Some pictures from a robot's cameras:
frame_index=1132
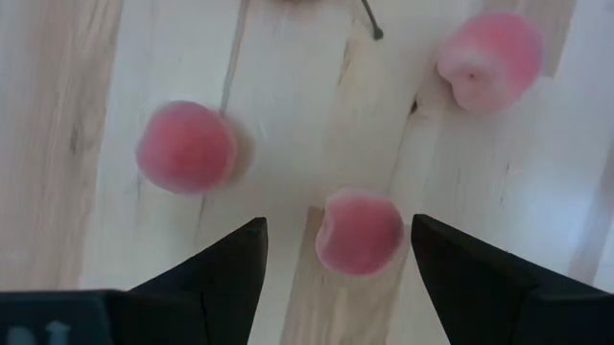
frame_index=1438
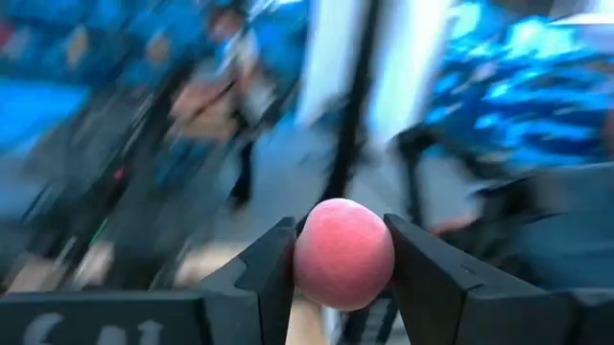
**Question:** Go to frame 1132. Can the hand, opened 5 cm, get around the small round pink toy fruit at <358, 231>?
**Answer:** Yes

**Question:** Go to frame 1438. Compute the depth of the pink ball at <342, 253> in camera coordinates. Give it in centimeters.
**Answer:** 8.9

